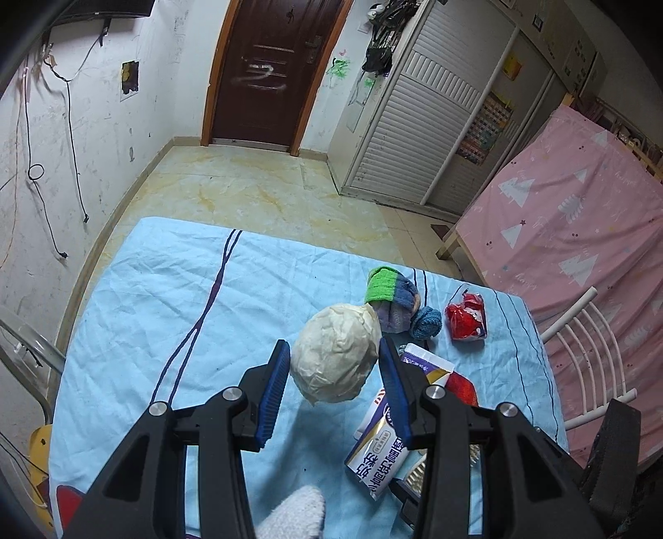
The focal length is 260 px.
What's the depth to the surface at 134,299?
around 16 cm
If I'm looking through this camera, how far away is the surface at 462,212?
around 227 cm
Tell me how far into the scene the surface at 543,252 sits, measured from the camera.
around 103 cm
How far off is the surface at 191,281 from whoever took this picture?
around 19 cm
From the camera's point of view, is the surface at 298,393 more than 30 cm away?
no
